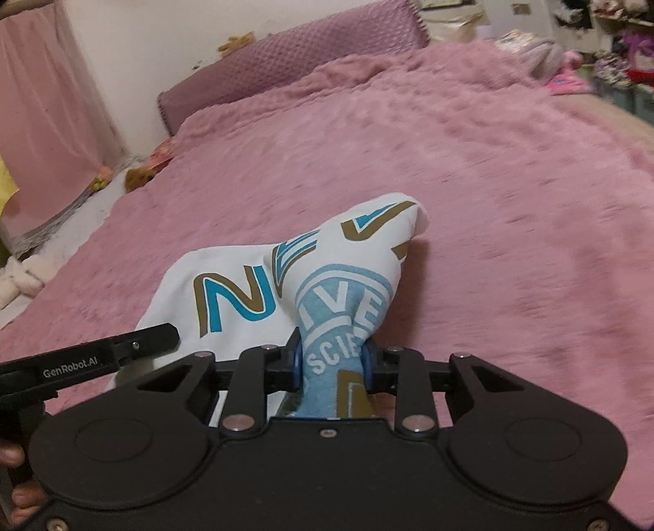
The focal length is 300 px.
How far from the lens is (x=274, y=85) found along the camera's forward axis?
67.58 inches

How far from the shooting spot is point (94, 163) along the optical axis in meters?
1.36

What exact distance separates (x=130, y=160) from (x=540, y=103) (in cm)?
215.1

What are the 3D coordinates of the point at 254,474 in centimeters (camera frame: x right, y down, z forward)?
(-1.3, 3.7, 4.5)

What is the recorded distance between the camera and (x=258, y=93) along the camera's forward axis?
174.8 centimetres

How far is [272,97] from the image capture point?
1493mm

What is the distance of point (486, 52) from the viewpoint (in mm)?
748

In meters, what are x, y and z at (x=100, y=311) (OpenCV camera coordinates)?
(-0.465, 0.089, 0.501)

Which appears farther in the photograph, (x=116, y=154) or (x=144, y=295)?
(x=116, y=154)

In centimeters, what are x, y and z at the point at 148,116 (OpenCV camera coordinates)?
(-132.9, -113.6, 180.1)

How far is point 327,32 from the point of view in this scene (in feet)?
4.94

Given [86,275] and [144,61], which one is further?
[144,61]

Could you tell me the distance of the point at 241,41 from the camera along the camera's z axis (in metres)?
1.69

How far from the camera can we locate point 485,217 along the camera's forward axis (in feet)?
1.02

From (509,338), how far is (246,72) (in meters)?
2.14

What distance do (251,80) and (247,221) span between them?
1700mm

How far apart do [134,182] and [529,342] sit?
74.71 inches

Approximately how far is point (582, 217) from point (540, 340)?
15.7 centimetres

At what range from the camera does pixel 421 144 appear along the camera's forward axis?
51.9 cm

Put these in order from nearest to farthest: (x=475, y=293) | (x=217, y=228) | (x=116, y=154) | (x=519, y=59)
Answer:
(x=475, y=293) → (x=217, y=228) → (x=519, y=59) → (x=116, y=154)

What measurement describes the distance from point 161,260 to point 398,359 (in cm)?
56.7

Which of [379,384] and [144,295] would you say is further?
[144,295]

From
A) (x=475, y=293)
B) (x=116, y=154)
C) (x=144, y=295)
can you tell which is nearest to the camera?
(x=475, y=293)
